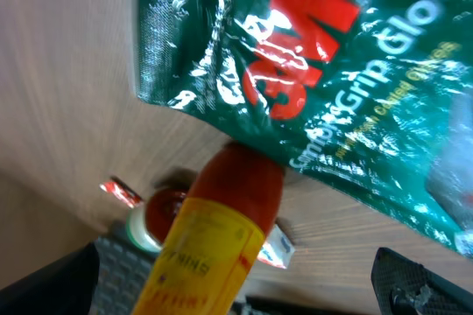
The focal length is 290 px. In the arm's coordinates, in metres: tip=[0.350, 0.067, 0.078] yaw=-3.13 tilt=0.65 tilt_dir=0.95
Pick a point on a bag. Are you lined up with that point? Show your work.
Bag: at (363, 87)
Where the gripper would land, going straight down: (297, 120)
Gap right in the image ≈ 0.021 m
Gap up in the image ≈ 0.027 m
Image right, in the arm's axes = (cos(yaw), sin(yaw)) = (cos(-3.13), sin(-3.13)) = (-1.000, -0.012)
Image up, in the arm's axes = (-sin(yaw), cos(yaw)) = (0.012, -1.000)
Move = gap right · image right + gap up · image up = 0.021 · (-1.000, -0.012) + 0.027 · (0.012, -1.000) = (-0.021, -0.027) m
Goal = tip + move = (0.350, 0.067) + (-0.021, -0.027) = (0.329, 0.040) m
Distance to move = √((-0.021)² + (-0.027)²) = 0.034 m
Lined up (within 0.02 m)? 0.034 ≥ 0.02, so no
